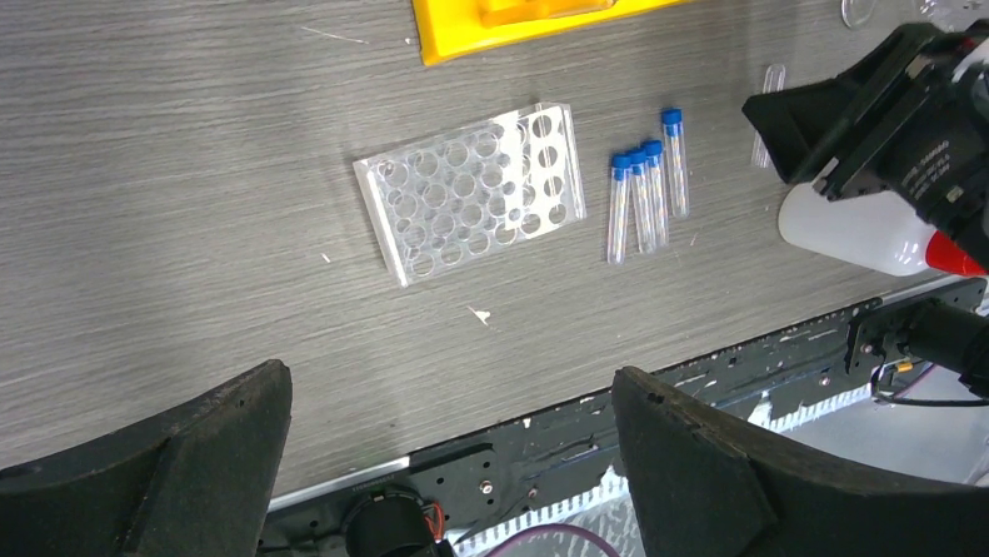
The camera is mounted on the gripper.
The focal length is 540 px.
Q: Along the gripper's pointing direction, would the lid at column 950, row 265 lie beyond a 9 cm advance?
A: yes
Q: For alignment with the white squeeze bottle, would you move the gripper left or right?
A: right
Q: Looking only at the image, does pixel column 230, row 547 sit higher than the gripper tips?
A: no
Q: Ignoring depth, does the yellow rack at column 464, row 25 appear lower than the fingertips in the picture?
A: no
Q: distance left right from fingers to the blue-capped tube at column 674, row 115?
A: right 15.7 cm
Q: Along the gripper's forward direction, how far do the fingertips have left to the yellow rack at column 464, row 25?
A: 23.6 cm
